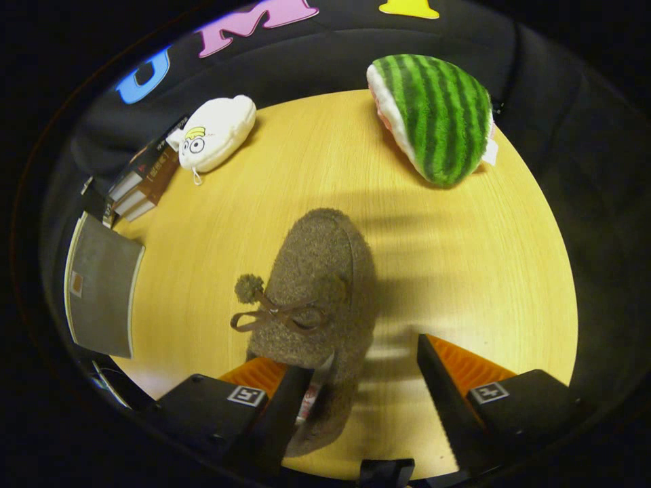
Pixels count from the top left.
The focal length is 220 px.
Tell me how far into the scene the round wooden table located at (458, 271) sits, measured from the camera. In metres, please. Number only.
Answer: 0.172
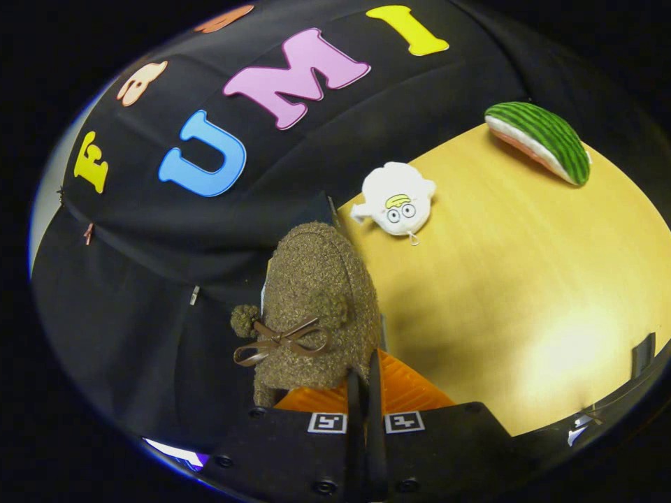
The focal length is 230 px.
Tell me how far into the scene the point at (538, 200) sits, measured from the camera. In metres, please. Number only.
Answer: 0.304
